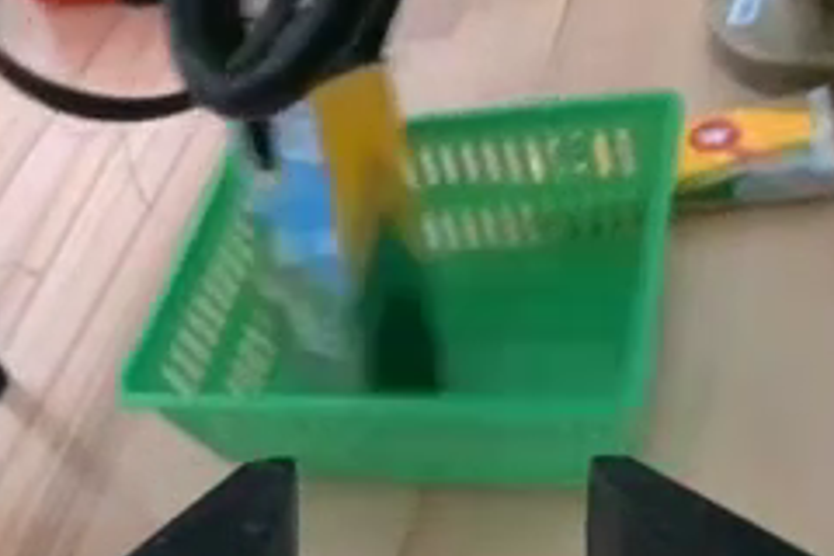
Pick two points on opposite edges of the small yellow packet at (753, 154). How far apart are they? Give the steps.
Physical size ≈ 3.2 cm
Opposite edges: (744, 106), (762, 201)
Apparent size = √((762 − 744)² + (201 − 106)²) = 97 px
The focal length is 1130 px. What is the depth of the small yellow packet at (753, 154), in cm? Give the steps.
Distance from the camera = focal length × physical size ÷ apparent size = 1130 × 3.2 ÷ 97 = 37.3 cm
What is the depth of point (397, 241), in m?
0.302
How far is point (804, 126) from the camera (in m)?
0.351
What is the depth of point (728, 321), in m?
0.334
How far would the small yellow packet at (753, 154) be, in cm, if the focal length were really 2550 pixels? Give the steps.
Distance from the camera = focal length × physical size ÷ apparent size = 2550 × 3.2 ÷ 97 = 84.1 cm
